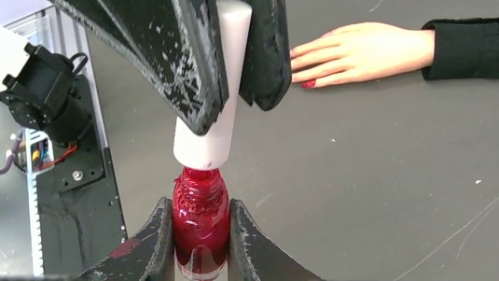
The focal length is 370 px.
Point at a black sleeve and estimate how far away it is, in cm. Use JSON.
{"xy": [477, 48], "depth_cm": 42.1}
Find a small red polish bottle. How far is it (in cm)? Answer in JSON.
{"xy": [199, 224], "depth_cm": 11.5}
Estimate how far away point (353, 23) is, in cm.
53.1
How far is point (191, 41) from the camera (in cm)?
7.5
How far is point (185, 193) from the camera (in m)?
0.116
